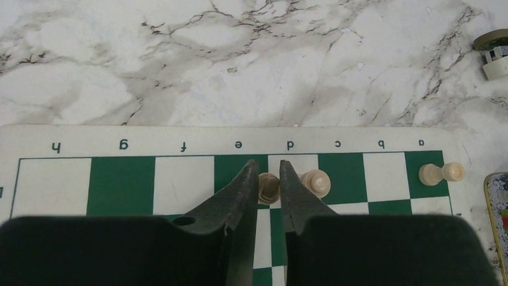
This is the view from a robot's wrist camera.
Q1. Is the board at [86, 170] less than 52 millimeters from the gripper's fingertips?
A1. No.

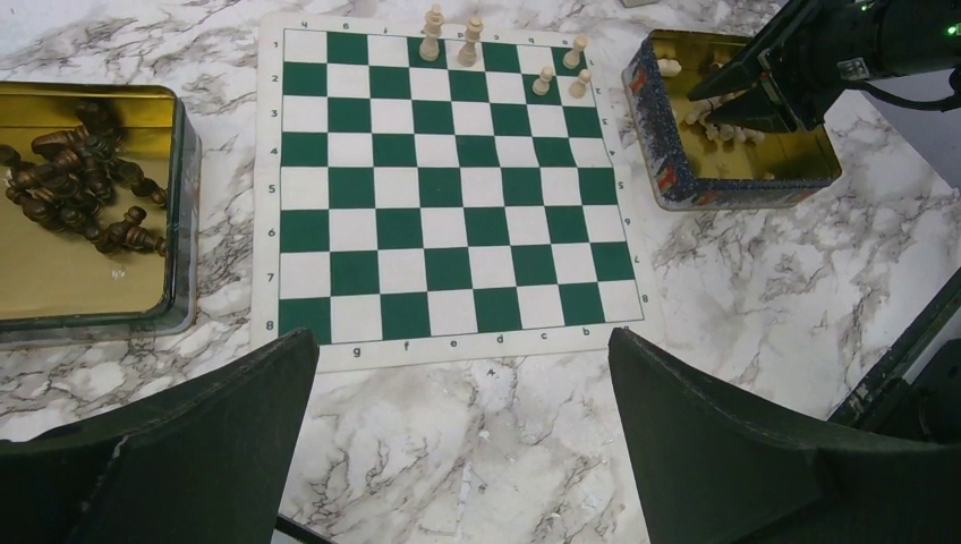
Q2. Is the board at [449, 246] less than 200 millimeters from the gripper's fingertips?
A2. No.

